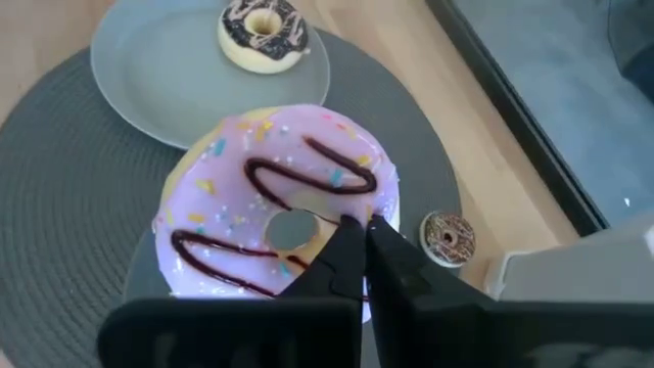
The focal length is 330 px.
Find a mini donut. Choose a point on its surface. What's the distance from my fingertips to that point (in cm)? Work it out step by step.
Where the fingertips would meet: pixel (358, 240), depth ≈ 10.9 cm
Mini donut: pixel (262, 25), depth ≈ 30.8 cm
Ahead = object depth − fingertip depth = 30.8 − 10.9 = 19.9 cm
Right of the fingertips ≈ -7.0 cm
Down from the fingertips ≈ -16.8 cm
Distance = √(ahead² + right² + down²) = √(19.9² + (-7.0)² + (-16.8)²) = 27.0 cm
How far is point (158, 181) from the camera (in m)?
0.247
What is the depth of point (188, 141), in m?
0.248
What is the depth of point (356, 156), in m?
0.101
